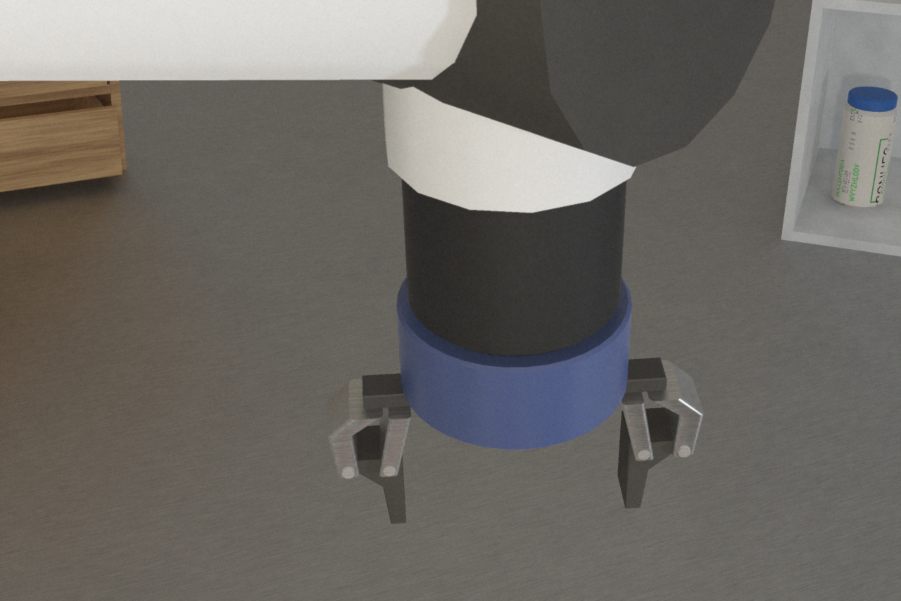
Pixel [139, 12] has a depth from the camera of thirty centimetres.
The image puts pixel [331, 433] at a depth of fifty-one centimetres.
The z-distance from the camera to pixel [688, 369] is one hundred forty-one centimetres.
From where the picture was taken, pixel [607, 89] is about thirty-eight centimetres away.
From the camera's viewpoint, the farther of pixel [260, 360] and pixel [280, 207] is pixel [280, 207].
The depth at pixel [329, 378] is one hundred thirty-eight centimetres.
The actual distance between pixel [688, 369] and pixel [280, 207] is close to sixty centimetres.
